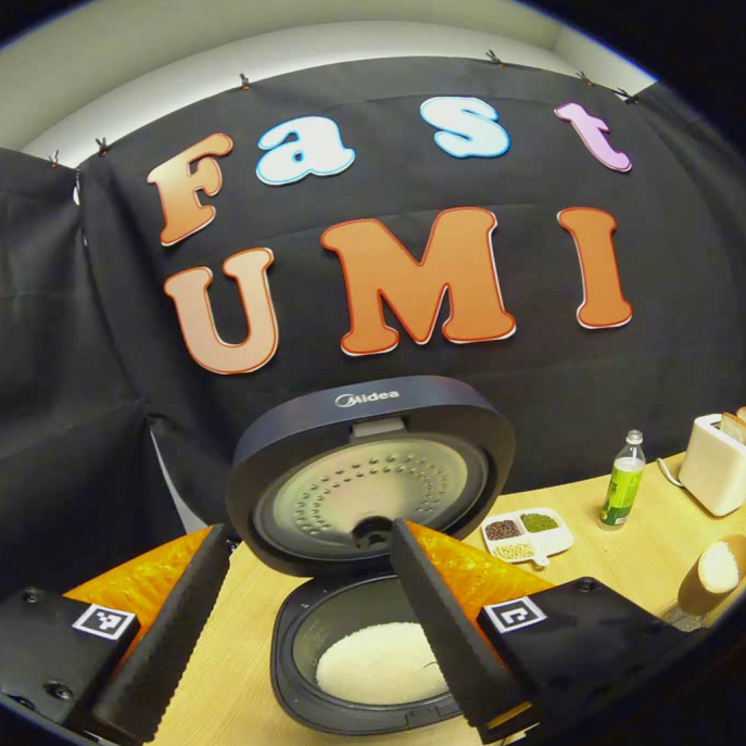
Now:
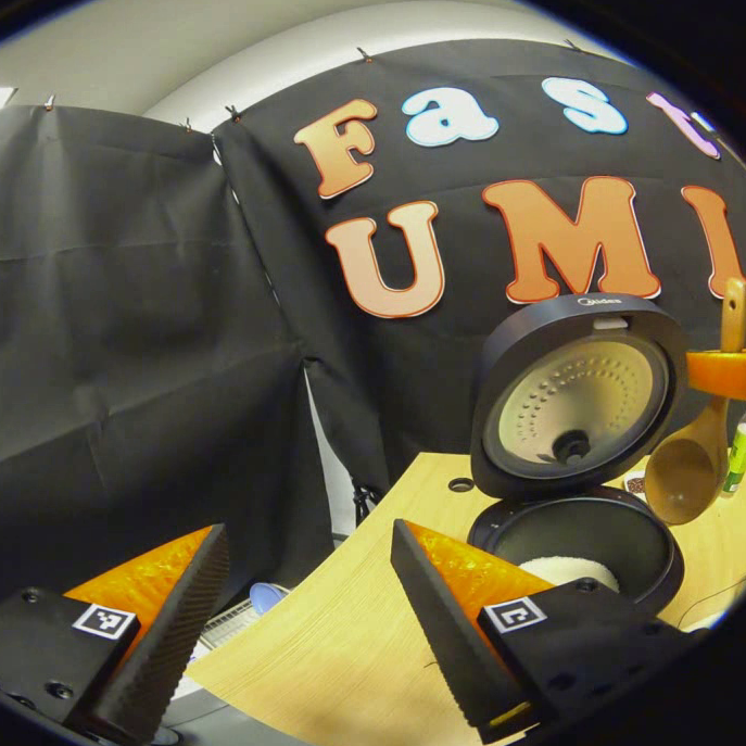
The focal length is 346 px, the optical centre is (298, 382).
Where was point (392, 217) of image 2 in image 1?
[227, 266]
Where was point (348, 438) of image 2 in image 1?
[201, 494]
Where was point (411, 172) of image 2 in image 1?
[253, 214]
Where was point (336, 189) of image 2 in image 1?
[177, 235]
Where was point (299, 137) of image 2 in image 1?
[152, 176]
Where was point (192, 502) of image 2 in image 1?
[46, 565]
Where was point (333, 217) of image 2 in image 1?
[173, 266]
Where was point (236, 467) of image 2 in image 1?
[84, 529]
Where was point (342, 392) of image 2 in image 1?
[191, 448]
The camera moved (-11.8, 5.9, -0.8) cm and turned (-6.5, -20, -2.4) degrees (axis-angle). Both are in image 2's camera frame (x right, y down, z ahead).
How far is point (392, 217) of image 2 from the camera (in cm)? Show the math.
Match in image 1: (227, 266)
Lens distortion: too large to triangulate
Depth by eye ≈ 73.1 cm
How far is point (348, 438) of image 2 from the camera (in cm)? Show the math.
Match in image 1: (201, 494)
Lens distortion: too large to triangulate
Depth by eye ≈ 115.3 cm
